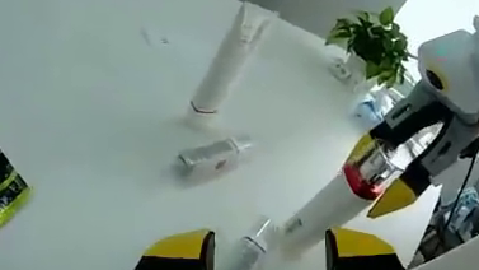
In the photo, is the white tube at (252, 21) right or left of the potted plant at (369, 35)?
left
does moving the potted plant at (369, 35) to the white tube at (252, 21) mean bringing it closer to the camera or farther from the camera?
closer
Would you say the white tube at (252, 21) is narrower than 20mm?
no
